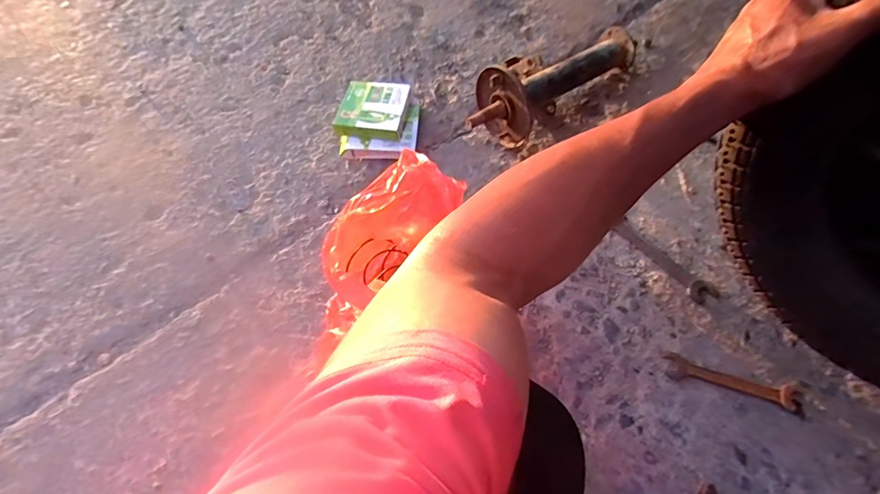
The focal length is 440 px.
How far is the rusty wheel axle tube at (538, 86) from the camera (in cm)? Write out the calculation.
Edges: (471, 128), (618, 26)
Actual span across the line of sight ≈ 33.5 cm
Span in pixels = √((618 - 471)² + (128 - 26)²) = 179 px
Distance = focal length × actual span / span in pixels = 440 × 33.5 / 179 = 82.3 cm
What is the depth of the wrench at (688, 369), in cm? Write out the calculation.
Edges: (663, 358), (800, 397)
Actual span across the line of sight ≈ 20.9 cm
Span in pixels = √((800 - 663)² + (397 - 358)²) = 142 px
Distance = focal length × actual span / span in pixels = 440 × 20.9 / 142 = 64.8 cm
